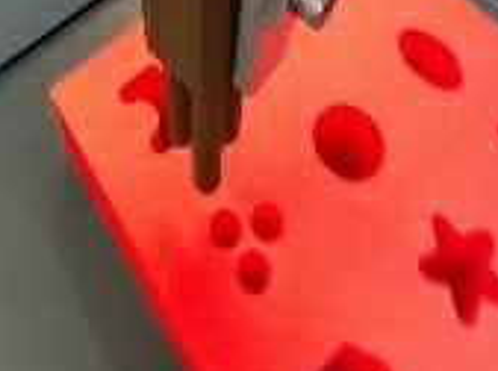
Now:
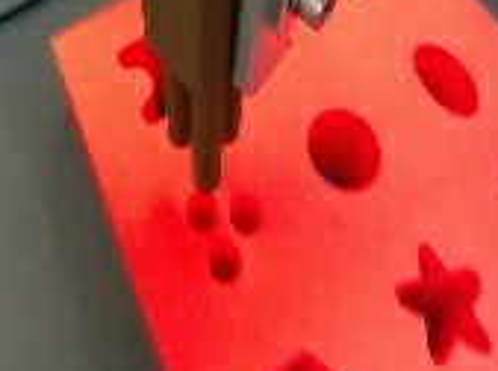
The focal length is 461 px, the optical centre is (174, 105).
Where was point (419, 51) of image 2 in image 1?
[406, 40]
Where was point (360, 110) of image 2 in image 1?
[358, 101]
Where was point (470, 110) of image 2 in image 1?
[457, 83]
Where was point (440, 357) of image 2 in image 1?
[468, 318]
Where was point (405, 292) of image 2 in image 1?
[426, 264]
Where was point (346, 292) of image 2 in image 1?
[372, 276]
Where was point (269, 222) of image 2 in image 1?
[290, 224]
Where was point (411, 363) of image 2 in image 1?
[443, 330]
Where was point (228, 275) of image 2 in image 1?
[258, 284]
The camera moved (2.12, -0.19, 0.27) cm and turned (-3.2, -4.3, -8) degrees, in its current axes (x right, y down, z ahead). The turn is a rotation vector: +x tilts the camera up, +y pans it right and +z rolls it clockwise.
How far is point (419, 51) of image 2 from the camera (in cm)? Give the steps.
In image 1: (406, 40)
Lens distortion: small, but non-square pixels can throw off triangulation
Depth: about 25.4 cm
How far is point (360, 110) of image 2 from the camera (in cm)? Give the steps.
In image 1: (358, 101)
Lens distortion: small
Corrected for the turn = (358, 101) rotated by (3.2, 4.3, 8) degrees = (400, 104)
Disparity in x = 400 - 360 = 40 px
Pixels from centre = 400 - 174 = 226 px
Depth = (focal length * move right - pixels from centre * move ahead) / disparity = (461 * 2.12 - 226 * 0.27) / 40 = (977.32 - 61.02) / 40 = 916.3 / 40 = 22.9 cm
